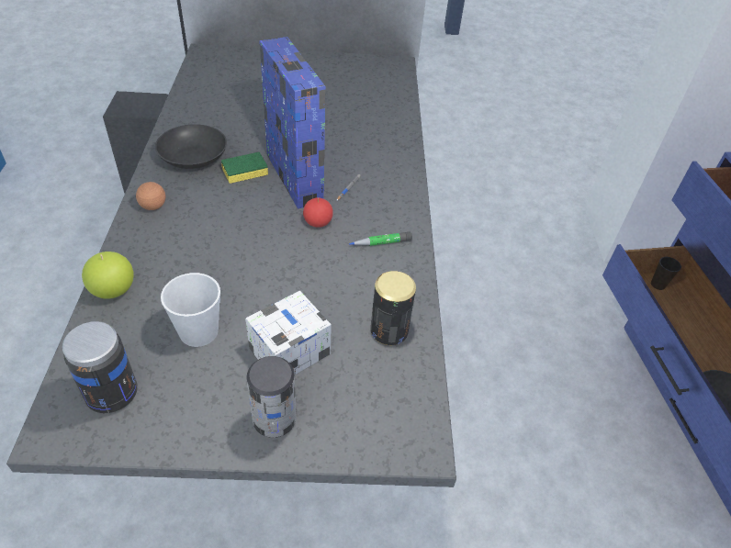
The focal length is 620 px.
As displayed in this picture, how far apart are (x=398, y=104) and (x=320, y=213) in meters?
0.528

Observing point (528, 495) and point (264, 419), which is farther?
point (528, 495)

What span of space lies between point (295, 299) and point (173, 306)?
0.202 m

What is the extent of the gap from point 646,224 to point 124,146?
80.98 inches

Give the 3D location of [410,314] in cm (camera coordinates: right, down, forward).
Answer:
(7.3, 6.6, 101.5)

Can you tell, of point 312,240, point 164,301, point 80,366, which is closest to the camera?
point 80,366

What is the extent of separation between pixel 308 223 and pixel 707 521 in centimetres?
152.8

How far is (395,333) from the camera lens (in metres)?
1.028

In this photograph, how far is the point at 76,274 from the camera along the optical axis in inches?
93.00

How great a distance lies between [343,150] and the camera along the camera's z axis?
1.438 m

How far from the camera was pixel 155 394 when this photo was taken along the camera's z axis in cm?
96.2

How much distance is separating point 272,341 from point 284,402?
0.382 feet

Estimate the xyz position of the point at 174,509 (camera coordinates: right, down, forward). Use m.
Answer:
(-0.545, 0.674, 1.764)

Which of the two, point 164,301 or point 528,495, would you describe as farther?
point 528,495

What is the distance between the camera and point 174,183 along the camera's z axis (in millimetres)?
1321

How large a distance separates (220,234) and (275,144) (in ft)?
0.785

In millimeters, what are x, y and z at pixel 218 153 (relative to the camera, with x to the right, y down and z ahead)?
(-330, -270, 1382)

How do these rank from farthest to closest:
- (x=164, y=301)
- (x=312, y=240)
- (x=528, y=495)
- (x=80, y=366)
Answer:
(x=528, y=495) → (x=312, y=240) → (x=164, y=301) → (x=80, y=366)

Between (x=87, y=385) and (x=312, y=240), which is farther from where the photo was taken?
(x=312, y=240)

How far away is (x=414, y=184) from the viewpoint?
4.481 ft

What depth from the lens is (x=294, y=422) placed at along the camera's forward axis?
930mm

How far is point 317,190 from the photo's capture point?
127.3 centimetres

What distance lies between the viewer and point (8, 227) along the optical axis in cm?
251.6
